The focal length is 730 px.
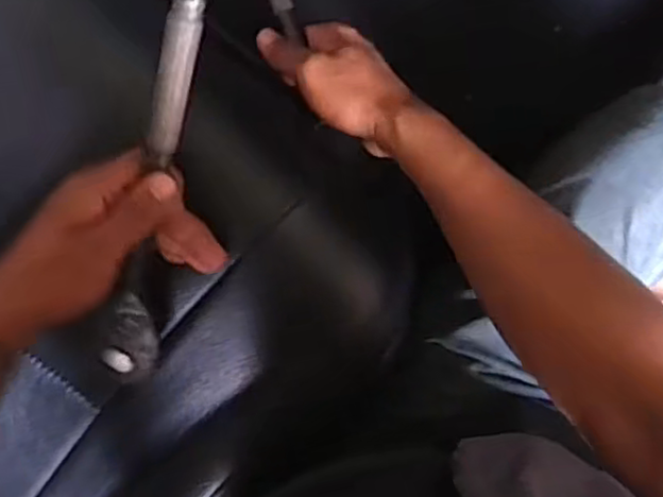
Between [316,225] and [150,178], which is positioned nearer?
[150,178]

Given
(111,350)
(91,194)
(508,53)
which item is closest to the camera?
(91,194)

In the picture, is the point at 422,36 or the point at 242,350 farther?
the point at 422,36

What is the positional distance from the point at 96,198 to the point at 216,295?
0.111 m

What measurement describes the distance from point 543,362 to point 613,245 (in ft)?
0.444

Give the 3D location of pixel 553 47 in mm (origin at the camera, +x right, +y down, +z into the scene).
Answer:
(215, -195, 723)

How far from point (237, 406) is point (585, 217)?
273 millimetres

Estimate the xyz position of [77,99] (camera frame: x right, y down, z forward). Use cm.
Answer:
(-16.9, -9.9, 48.4)

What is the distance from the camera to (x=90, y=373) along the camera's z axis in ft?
1.615

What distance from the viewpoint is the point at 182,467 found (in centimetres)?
50.2

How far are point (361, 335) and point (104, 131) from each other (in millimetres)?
222

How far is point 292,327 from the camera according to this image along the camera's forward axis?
0.489 m

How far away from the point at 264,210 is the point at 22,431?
24.3cm

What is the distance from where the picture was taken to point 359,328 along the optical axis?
1.618 ft

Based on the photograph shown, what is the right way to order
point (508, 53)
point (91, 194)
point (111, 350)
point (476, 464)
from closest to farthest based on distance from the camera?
1. point (476, 464)
2. point (91, 194)
3. point (111, 350)
4. point (508, 53)

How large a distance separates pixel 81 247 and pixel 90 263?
0.011 meters

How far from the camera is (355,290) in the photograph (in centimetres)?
49.8

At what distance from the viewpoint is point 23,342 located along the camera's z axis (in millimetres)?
405

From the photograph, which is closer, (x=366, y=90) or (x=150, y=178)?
(x=150, y=178)

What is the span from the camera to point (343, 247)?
501 millimetres

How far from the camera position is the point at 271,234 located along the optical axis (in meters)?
0.488

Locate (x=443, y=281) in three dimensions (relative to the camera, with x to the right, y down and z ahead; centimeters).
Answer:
(8.4, 2.5, 55.4)

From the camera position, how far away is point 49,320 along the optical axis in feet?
1.336
